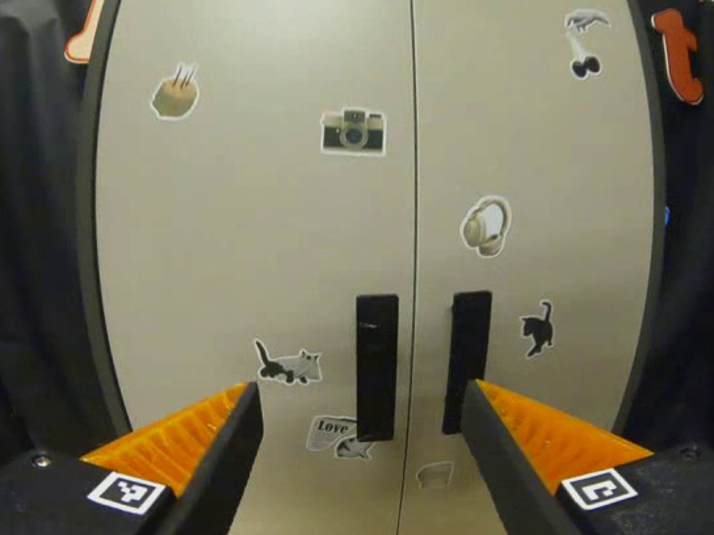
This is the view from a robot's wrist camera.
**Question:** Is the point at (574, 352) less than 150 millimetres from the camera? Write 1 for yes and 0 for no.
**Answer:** 0

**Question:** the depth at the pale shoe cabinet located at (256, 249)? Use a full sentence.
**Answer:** The camera's distance to the pale shoe cabinet located at (256, 249) comes out to 297 millimetres.

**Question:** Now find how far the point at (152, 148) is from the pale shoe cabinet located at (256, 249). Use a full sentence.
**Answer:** The distance from the pale shoe cabinet located at (256, 249) to the point at (152, 148) is 116 millimetres.

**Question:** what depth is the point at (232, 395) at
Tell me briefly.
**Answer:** The scene depth at the point at (232, 395) is 140 millimetres.

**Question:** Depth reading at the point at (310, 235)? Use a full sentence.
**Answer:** Along the camera's viewing axis, the point at (310, 235) is 299 millimetres out.

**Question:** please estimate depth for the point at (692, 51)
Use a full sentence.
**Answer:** The range from the camera to the point at (692, 51) is 569 millimetres.

